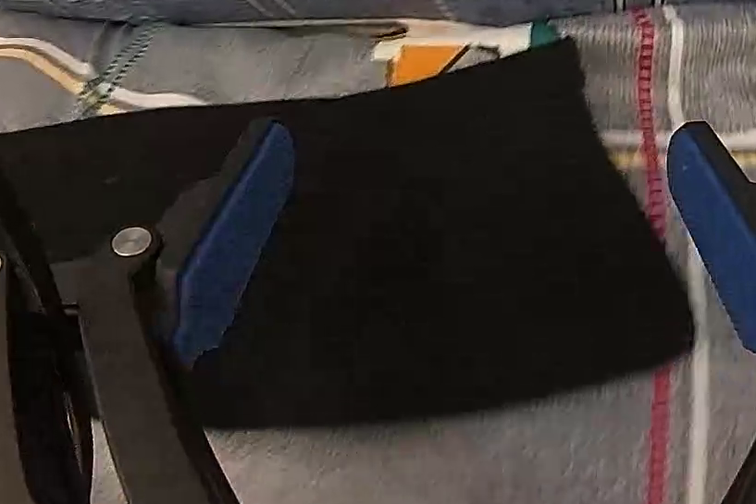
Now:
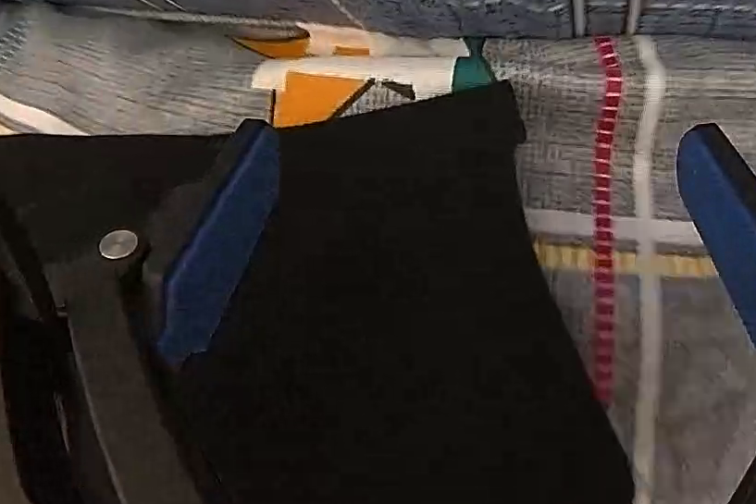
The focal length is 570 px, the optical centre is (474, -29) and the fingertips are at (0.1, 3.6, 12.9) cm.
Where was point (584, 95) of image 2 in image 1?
[626, 44]
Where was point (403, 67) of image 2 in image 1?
[493, 34]
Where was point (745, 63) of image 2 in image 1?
[745, 17]
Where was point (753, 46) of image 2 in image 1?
[751, 6]
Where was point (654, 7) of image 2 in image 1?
out of view
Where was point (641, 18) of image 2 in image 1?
out of view
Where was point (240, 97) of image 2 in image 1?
[361, 67]
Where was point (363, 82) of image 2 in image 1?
[461, 48]
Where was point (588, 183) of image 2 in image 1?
[635, 111]
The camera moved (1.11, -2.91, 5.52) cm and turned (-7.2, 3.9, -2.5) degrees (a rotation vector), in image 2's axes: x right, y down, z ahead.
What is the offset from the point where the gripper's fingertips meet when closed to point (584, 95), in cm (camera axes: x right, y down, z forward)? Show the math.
In image 1: (626, 44)
Lens distortion: small
Without the rotation = (626, 44) rotated by (7.2, -3.9, 2.5) degrees = (582, -23)
Parallax in y = -23 - 95 = -118 px
Pixels from centre = -23 - (-29) = 6 px
Depth = (focal length * move down - pixels from centre * move ahead) / parallax = (570 * (-2.91) - 6 * 5.52) / (-118) = (-1658.7 - 33.12) / (-118) = -1691.82 / (-118) = 14.3 cm
Right of the camera = (x - centre x) * depth / focal length = (584 - 474) * 14.3 / 570 = 2.8 cm
Down from the camera = (y - centre y) * depth / focal length = (95 - (-29)) * 14.3 / 570 = 3.1 cm
From the fingertips = (right, down, depth) - fingertips = (2.8, 3.1, 14.3) - (0.1, 3.6, 12.9) = (2.7, -0.5, 1.4) cm
Would closing now pinch that exact spot? maybe
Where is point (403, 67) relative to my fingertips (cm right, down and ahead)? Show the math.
In image 1: (493, 34)
Lens distortion: small
Without the rotation = (493, 34) rotated by (7.2, -3.9, 2.5) degrees = (453, -38)
Parallax in y = -38 - 67 = -105 px
Pixels from centre = -38 - (-29) = -9 px
Depth = (focal length * move down - pixels from centre * move ahead) / parallax = (570 * (-2.91) - (-9) * 5.52) / (-105) = (-1658.7 - (-49.68)) / (-105) = -1609.02 / (-105) = 15.3 cm
Right of the camera = (x - centre x) * depth / focal length = (403 - 474) * 15.3 / 570 = -1.9 cm
Down from the camera = (y - centre y) * depth / focal length = (67 - (-29)) * 15.3 / 570 = 2.6 cm
From the fingertips = (right, down, depth) - fingertips = (-1.9, 2.6, 15.3) - (0.1, 3.6, 12.9) = (-2.0, -1.0, 2.4) cm
Would closing now pinch that exact spot? no
